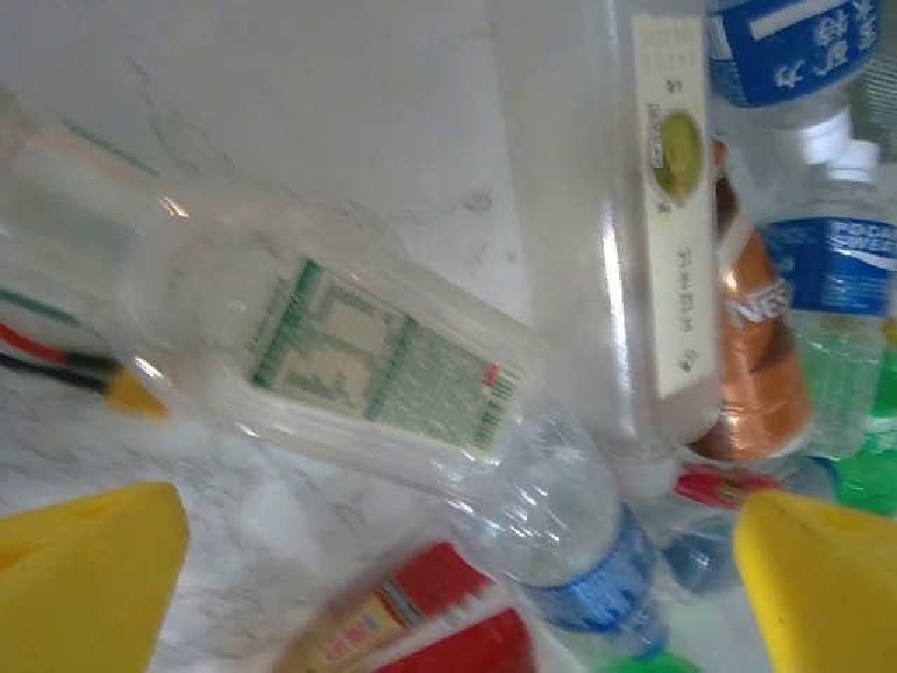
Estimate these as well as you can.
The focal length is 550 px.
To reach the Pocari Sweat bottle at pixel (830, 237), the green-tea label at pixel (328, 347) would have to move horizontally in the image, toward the right.
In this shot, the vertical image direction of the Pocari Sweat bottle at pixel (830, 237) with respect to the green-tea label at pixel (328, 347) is up.
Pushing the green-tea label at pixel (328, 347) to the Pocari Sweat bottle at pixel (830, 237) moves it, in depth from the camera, farther
